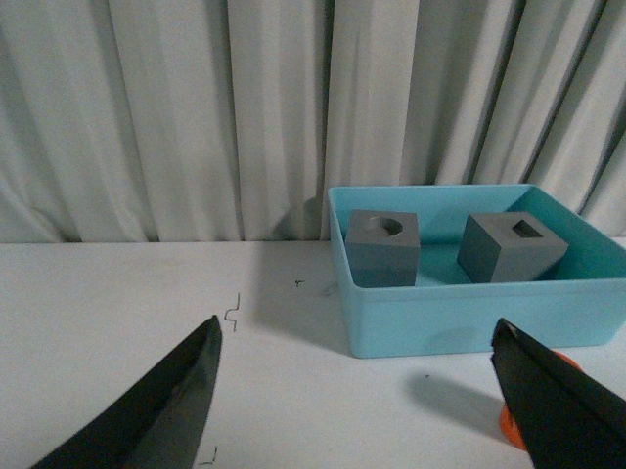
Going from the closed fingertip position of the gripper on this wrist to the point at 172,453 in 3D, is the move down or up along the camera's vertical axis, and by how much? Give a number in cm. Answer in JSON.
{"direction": "down", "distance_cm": 2.0}

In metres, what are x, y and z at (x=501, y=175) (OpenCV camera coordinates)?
(0.282, -0.097, 0.581)

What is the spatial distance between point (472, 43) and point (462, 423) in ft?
1.435

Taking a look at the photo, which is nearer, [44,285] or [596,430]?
[596,430]

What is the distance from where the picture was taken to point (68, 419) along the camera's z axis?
0.364 m

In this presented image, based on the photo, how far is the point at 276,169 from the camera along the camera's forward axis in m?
0.559

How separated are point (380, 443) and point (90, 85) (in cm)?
52.7

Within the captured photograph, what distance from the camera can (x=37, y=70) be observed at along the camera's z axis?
1.547ft

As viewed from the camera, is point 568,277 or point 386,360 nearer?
point 386,360

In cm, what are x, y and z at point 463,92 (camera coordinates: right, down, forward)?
(19.8, -19.5, 51.2)

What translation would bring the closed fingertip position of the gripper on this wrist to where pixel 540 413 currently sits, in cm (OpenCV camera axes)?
(3.9, 1.5, -2.0)

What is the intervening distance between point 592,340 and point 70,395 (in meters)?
0.561

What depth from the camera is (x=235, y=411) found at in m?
0.372

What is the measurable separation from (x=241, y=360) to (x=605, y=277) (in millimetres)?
429

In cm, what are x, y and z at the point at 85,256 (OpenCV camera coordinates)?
(-34.9, 2.5, 59.5)

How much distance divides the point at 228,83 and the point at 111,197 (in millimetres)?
244

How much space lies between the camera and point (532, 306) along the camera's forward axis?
0.391 m

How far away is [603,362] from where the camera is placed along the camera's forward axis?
427mm

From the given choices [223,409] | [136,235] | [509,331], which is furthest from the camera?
[136,235]

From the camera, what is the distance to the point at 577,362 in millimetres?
425

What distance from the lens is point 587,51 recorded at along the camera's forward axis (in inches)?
19.62

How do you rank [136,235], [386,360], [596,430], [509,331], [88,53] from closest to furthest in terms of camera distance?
[596,430] < [509,331] < [386,360] < [88,53] < [136,235]

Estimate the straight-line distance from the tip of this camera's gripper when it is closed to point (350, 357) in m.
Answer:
0.348

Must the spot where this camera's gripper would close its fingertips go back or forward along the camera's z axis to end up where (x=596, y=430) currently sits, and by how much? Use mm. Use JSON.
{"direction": "back", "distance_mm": 34}

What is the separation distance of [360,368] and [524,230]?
0.963 ft

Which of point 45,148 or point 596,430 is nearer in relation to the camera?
point 596,430

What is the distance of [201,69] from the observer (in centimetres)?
48.7
